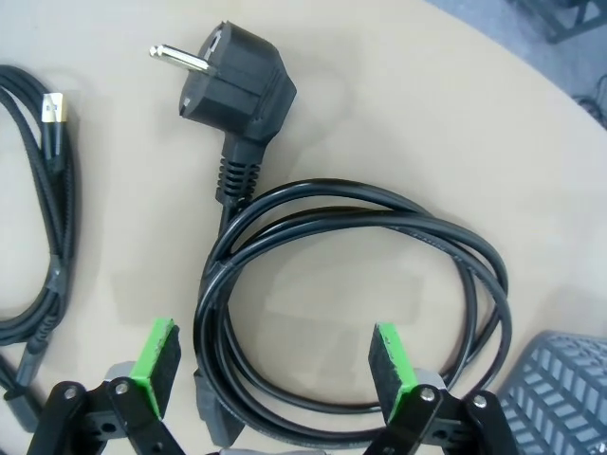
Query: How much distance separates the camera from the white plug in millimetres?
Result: There isn't a white plug in this view.
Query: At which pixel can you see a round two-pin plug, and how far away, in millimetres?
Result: (241, 72), 103 mm
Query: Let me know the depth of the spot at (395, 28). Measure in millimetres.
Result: Around 130 mm.
